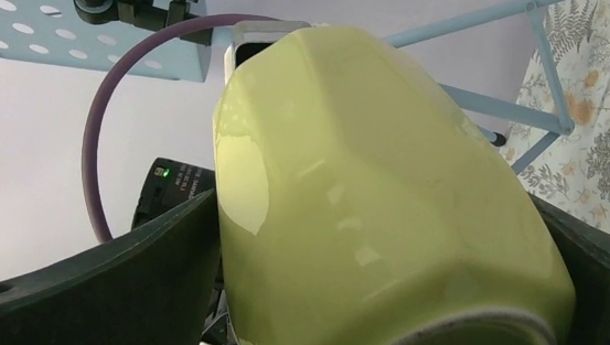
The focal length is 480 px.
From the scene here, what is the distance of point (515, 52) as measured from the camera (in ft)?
2.208

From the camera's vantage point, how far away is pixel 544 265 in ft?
0.286

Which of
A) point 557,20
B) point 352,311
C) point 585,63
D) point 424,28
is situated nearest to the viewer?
point 352,311

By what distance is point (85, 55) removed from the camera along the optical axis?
1.982 feet

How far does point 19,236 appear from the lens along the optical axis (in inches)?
29.76

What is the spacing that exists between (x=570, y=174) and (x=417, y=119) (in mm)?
481

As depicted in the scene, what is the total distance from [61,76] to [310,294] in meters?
0.690

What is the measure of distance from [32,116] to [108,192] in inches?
5.59

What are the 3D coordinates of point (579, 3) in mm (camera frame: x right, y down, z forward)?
(340, -209, 540)

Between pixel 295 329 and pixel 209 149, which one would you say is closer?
pixel 295 329

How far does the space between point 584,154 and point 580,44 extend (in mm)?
141

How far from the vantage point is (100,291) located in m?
0.087

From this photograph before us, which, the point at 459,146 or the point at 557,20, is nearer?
the point at 459,146

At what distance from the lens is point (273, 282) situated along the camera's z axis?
0.095 metres

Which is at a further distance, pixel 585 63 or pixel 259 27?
pixel 585 63

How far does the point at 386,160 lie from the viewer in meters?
0.094

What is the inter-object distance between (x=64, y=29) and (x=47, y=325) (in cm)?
55.6

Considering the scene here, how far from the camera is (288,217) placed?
0.097 meters

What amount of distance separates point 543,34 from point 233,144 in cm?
39.1

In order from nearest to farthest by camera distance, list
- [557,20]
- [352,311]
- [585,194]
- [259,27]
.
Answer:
[352,311] → [259,27] → [585,194] → [557,20]

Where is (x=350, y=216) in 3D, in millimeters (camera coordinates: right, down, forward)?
(9, 8, 89)

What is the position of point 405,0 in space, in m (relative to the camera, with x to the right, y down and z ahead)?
(0.141, -0.242, 0.645)

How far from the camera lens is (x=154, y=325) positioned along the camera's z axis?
0.349 feet
